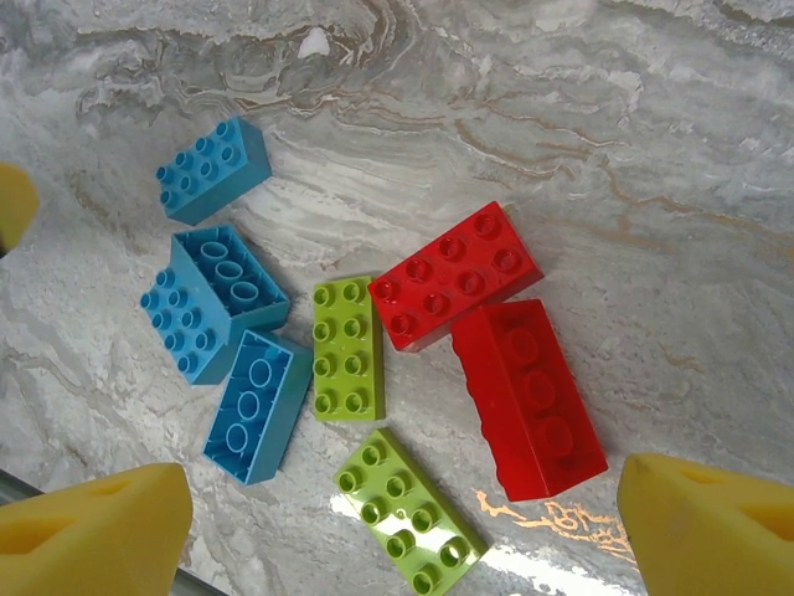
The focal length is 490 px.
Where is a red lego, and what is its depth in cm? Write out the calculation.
Position in the image: (539, 433)
Endpoints: (485, 306), (561, 491)
Size in the image = sqrt((561 - 485)**2 + (491 - 306)**2) = 200 px
True size ~ 6.3 cm
Distance = focal length * true size / size in the image = 490 * 6.3 / 200 = 15.4 cm
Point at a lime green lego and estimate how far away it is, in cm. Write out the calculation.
Position in the image: (426, 537)
Endpoints: (378, 539), (436, 489)
Size in the image = sqrt((436 - 378)**2 + (539 - 489)**2) = 77 px
True size ~ 3.2 cm
Distance = focal length * true size / size in the image = 490 * 3.2 / 77 = 20.4 cm
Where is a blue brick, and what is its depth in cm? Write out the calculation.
Position in the image: (225, 164)
Endpoints: (162, 205), (262, 138)
Size in the image = sqrt((262 - 162)**2 + (205 - 138)**2) = 120 px
True size ~ 6.6 cm
Distance = focal length * true size / size in the image = 490 * 6.6 / 120 = 26.9 cm
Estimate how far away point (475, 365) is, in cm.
16.8
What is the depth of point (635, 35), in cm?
18.9
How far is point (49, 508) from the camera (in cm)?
7.2
